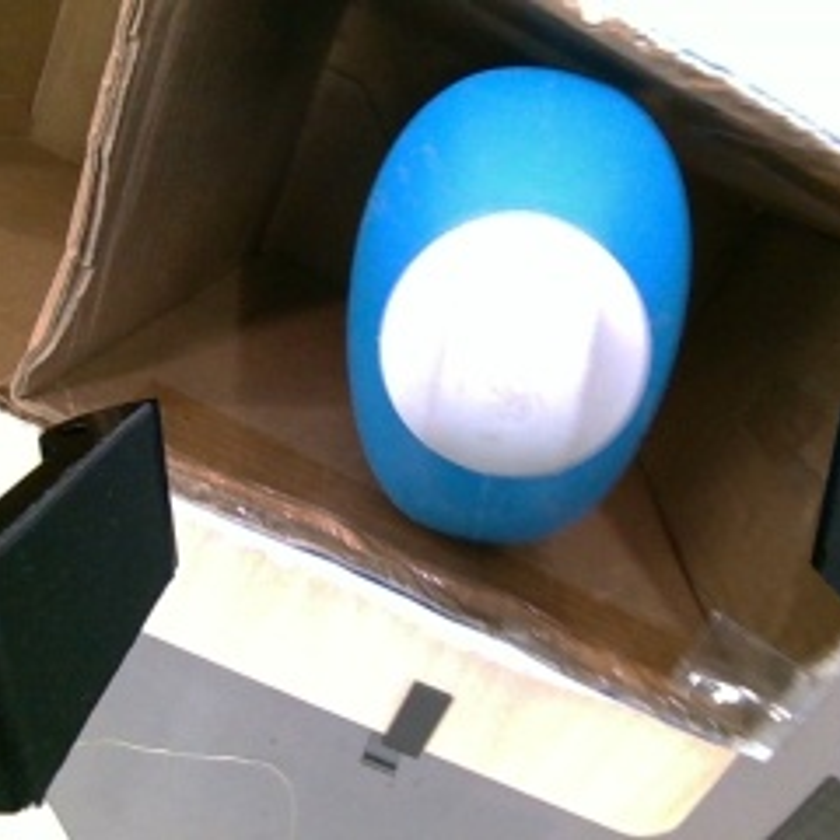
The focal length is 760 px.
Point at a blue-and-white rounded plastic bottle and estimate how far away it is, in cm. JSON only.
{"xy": [523, 246], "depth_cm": 8.5}
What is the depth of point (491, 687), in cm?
36.9
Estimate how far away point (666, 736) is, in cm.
37.3
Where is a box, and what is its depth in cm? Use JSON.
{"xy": [43, 201], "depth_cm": 22.9}
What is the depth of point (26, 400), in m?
0.13
